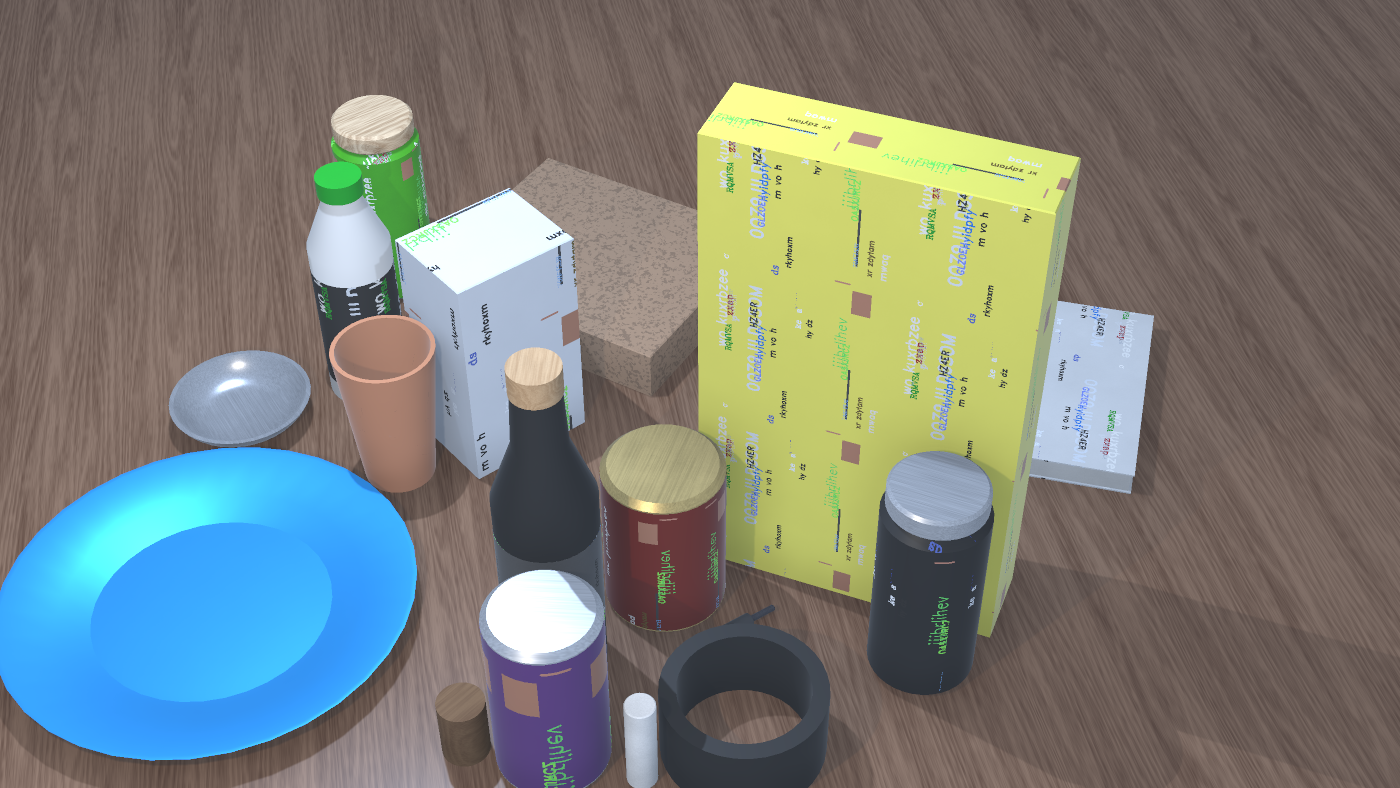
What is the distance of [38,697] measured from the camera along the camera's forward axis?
41.86 inches

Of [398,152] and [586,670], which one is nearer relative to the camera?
[586,670]

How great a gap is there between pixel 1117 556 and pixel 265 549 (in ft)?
1.76

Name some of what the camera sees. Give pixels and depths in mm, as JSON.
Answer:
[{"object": "can", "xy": [664, 526], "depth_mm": 1055}]

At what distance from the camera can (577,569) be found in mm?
1019

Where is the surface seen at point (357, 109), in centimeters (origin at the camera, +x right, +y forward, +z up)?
(-23.8, 128.6, 19.8)

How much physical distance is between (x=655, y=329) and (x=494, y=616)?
13.95 inches

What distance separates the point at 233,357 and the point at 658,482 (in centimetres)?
38.0

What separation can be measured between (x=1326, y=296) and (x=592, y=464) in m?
0.56

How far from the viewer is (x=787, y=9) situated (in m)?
1.67

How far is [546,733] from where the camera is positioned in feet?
3.25

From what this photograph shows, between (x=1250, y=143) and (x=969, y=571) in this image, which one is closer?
(x=969, y=571)

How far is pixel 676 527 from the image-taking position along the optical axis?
1057 millimetres

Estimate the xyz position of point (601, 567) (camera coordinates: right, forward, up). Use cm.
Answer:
(-5.6, 104.7, -9.8)

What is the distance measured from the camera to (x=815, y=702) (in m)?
1.02

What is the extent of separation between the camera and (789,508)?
1.11 m

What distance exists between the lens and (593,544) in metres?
1.02

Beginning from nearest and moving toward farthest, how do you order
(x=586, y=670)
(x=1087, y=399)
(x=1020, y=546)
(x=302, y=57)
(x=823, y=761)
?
(x=586, y=670)
(x=823, y=761)
(x=1020, y=546)
(x=1087, y=399)
(x=302, y=57)
